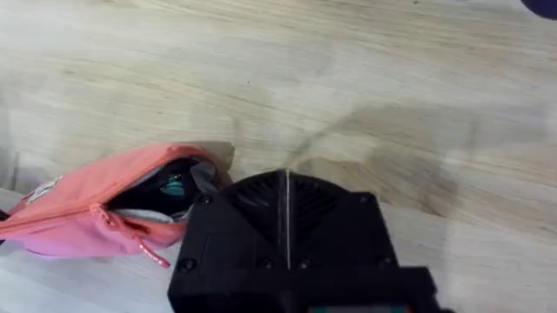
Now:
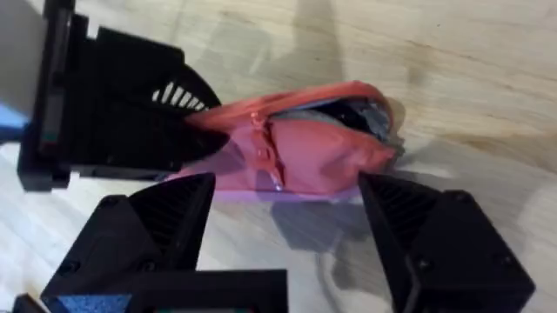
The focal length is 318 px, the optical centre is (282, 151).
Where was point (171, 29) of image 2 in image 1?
[17, 89]
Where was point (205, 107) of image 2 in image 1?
moved
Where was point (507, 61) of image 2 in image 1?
[298, 109]
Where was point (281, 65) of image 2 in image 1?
[129, 120]
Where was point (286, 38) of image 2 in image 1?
[130, 95]
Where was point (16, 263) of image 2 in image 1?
out of view
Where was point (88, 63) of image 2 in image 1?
out of view
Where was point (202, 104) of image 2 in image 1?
moved
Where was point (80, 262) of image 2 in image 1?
on the gripper
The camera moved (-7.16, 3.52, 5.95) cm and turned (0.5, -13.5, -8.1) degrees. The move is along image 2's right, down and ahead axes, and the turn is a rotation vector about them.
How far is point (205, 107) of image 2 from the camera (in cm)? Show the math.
Same point in image 1: it moved, so can't triangulate
Estimated depth: about 23.8 cm
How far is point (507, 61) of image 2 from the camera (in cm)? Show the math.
Same point in image 1: (298, 109)
Lens distortion: small
Corrected for the turn = (298, 109) rotated by (-0.5, 13.5, 8.1) degrees = (381, 118)
Parallax in x = 381 - 507 = -126 px
Pixels from centre = 381 - 282 = 99 px
Depth = (focal length * move right - pixels from centre * move ahead) / parallax = (318 * (-7.16) - 99 * 5.95) / (-126) = (-2276.88 - 589.05) / (-126) = -2865.93 / (-126) = 22.7 cm
